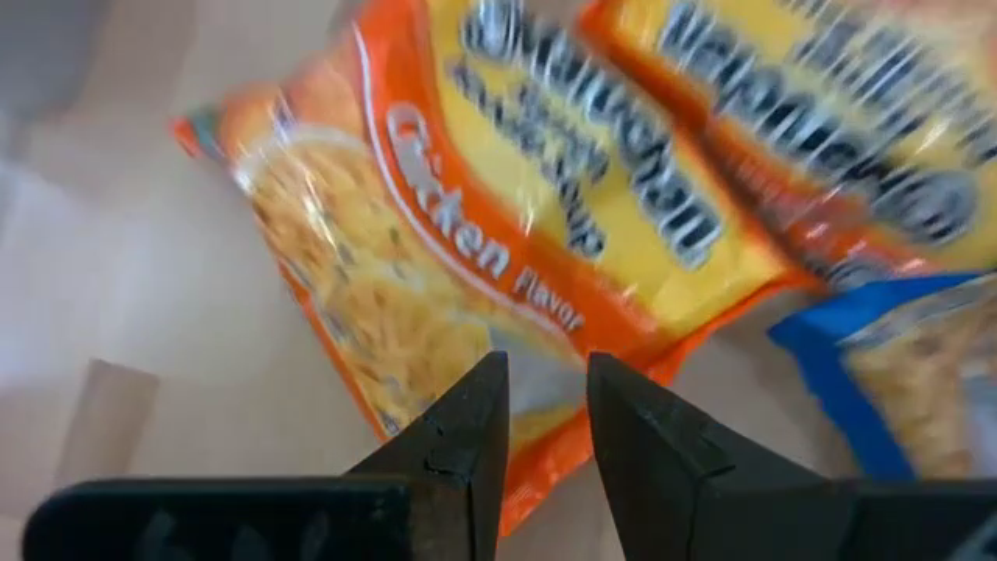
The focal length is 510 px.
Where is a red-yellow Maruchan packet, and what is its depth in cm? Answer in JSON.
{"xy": [496, 212], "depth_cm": 11.4}
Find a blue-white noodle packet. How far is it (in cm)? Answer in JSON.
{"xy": [891, 345], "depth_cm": 11.4}
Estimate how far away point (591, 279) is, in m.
0.12
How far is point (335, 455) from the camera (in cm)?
14.9
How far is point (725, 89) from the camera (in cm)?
13.0
